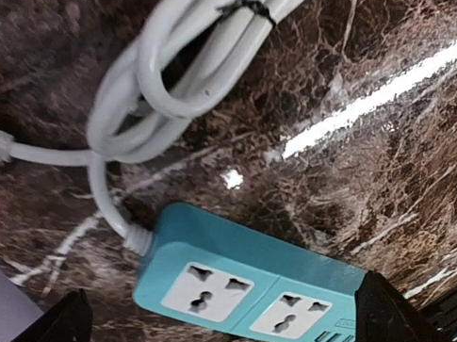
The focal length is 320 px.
[request] Reading the photo row by row from the top, which of the teal power strip near column 250, row 281 or the coil near column 218, row 24 would you reach first?
[reply] the coil
[request] If the gripper ignored the item closer to the image's top edge, which of the coil near column 218, row 24 or the teal power strip near column 250, row 281 would it pick?
[reply] the teal power strip
